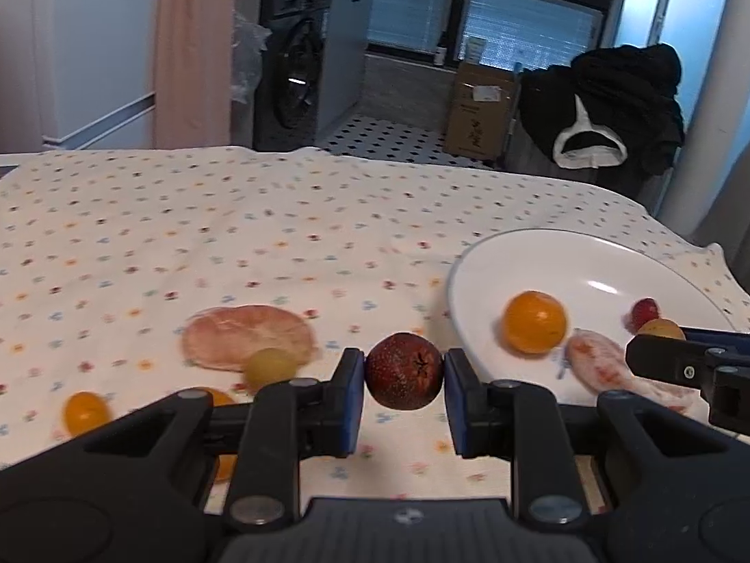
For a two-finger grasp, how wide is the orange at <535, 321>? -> 39 mm
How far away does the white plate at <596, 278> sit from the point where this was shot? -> 359 mm
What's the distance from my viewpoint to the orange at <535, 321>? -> 284 mm
